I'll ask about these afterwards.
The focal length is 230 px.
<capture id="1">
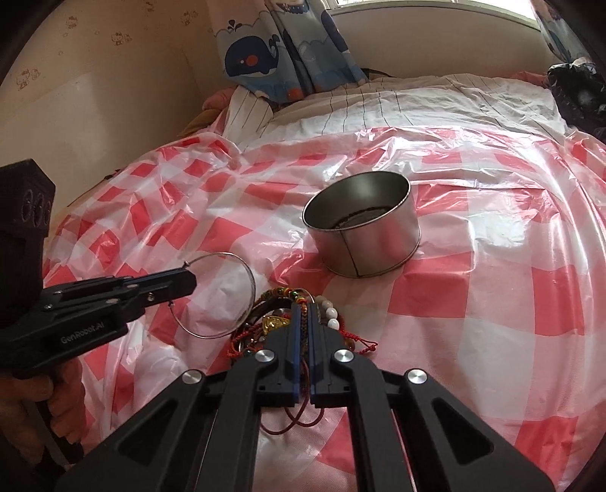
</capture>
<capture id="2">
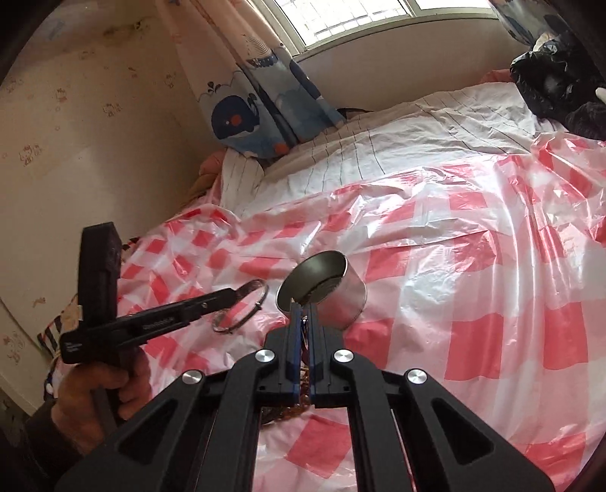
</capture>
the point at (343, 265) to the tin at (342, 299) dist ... 5.4 centimeters
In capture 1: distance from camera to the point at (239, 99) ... 66.5 centimeters
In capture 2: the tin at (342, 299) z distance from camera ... 23.7 centimeters
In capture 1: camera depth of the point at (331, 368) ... 7.6 centimeters
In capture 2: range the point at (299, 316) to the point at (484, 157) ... 45.1 centimeters
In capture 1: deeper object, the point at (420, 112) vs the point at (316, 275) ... the point at (420, 112)
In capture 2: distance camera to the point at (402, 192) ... 37.2 centimeters
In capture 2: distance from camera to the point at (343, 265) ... 28.0 centimeters
